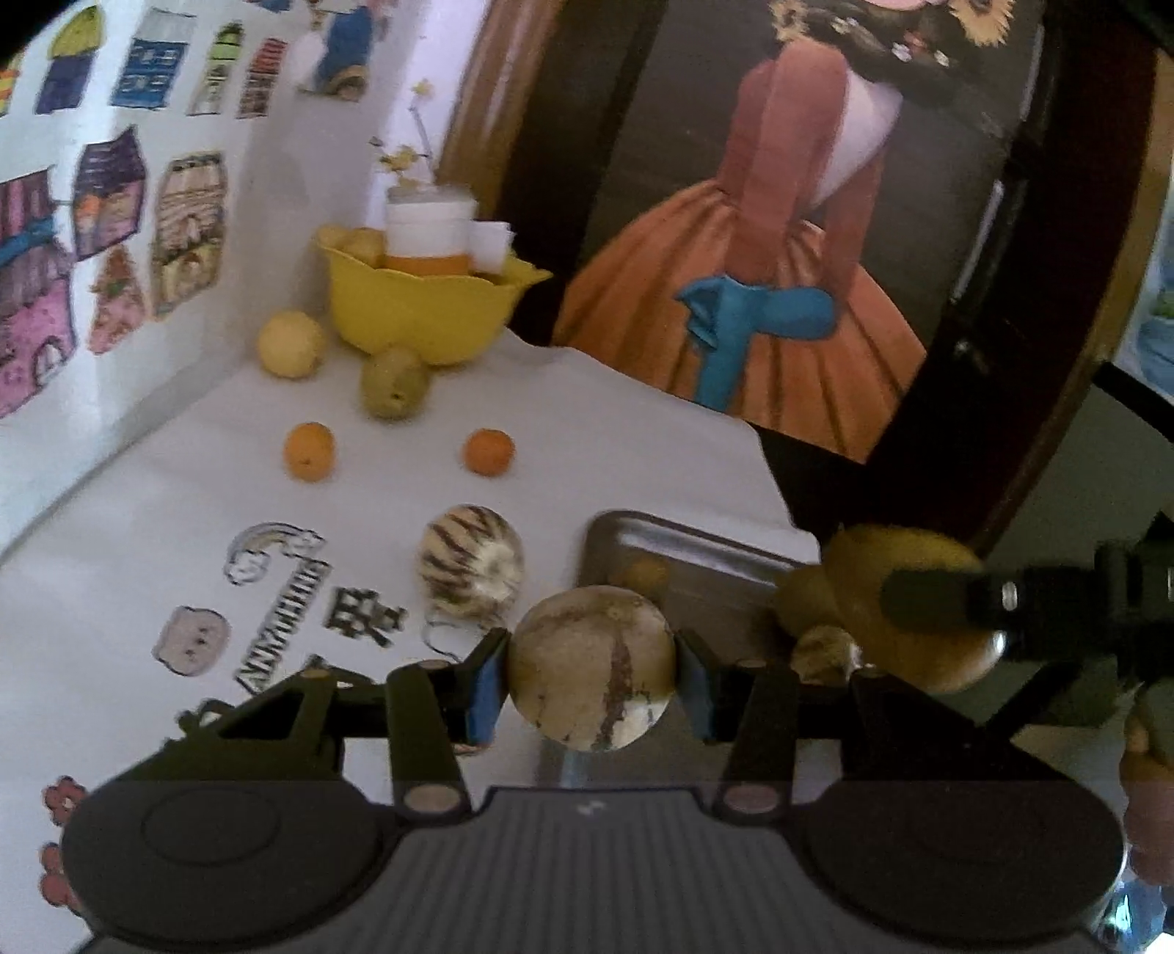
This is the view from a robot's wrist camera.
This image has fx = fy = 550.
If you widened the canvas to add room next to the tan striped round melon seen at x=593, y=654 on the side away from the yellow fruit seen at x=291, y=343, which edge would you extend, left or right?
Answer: Right
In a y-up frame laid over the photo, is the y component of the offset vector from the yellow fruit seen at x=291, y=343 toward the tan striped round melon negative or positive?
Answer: Negative
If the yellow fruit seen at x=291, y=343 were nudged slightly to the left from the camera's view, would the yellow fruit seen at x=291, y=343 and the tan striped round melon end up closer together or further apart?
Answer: Further apart
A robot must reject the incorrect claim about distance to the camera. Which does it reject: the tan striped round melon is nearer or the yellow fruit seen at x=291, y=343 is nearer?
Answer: The yellow fruit is nearer
